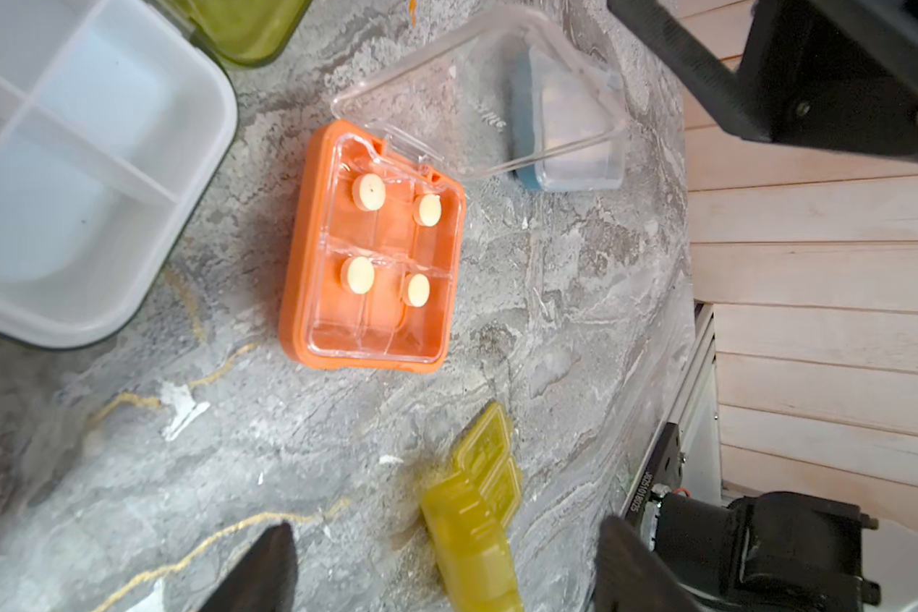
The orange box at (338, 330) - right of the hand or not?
no
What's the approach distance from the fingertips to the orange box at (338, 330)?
5.4 cm
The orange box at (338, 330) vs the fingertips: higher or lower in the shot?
higher
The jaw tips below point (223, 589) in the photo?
no
